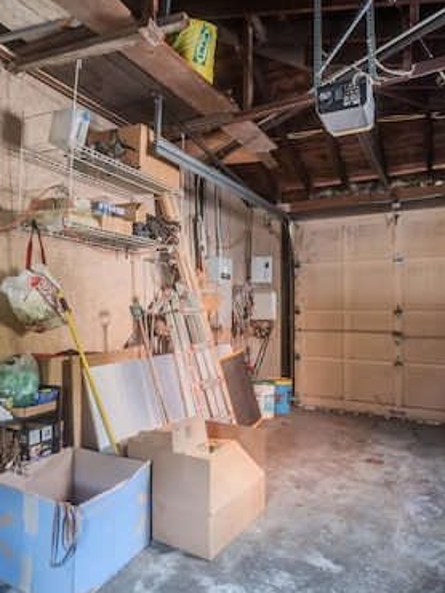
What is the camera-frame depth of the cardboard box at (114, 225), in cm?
290.2
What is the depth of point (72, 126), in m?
2.566
